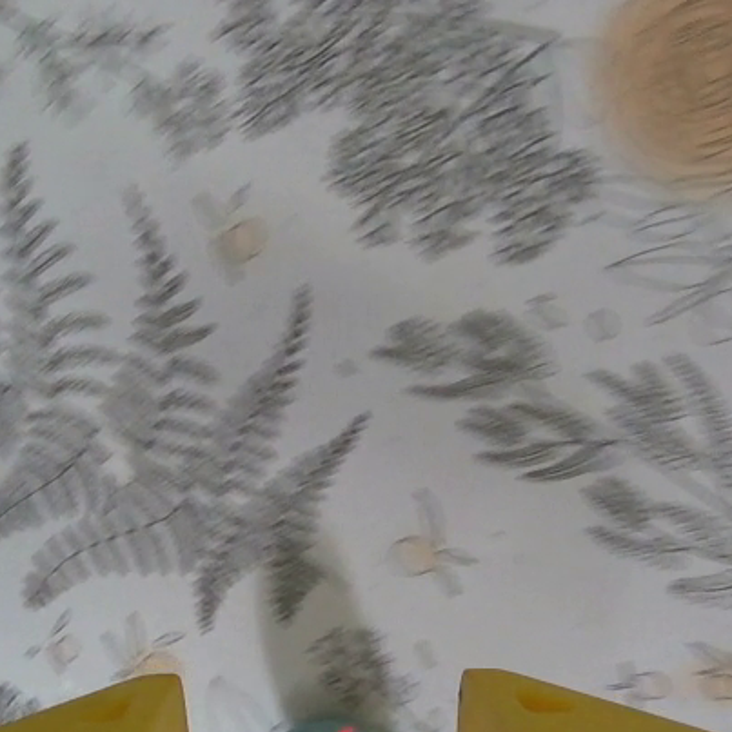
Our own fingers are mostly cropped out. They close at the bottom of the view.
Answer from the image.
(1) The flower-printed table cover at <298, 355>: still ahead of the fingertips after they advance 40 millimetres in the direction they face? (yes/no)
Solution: yes
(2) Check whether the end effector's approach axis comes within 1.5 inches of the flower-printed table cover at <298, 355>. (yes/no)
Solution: yes
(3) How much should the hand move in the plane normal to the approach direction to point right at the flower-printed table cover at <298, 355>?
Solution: 4 millimetres left, 25 millimetres up
